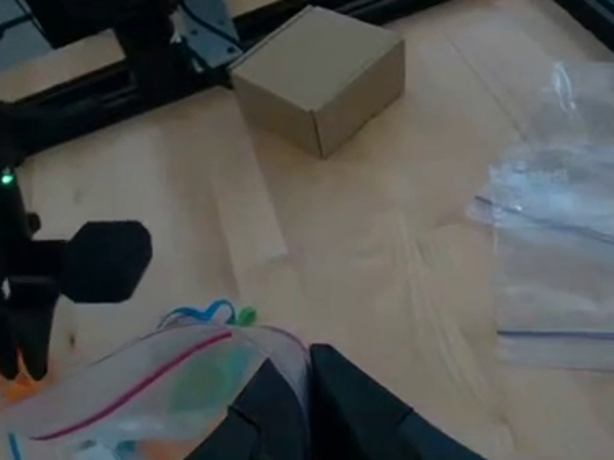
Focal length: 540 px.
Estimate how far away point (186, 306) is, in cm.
39.8
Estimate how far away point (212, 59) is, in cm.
52.3
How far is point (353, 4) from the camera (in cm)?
53.6
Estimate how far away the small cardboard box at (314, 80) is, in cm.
44.1
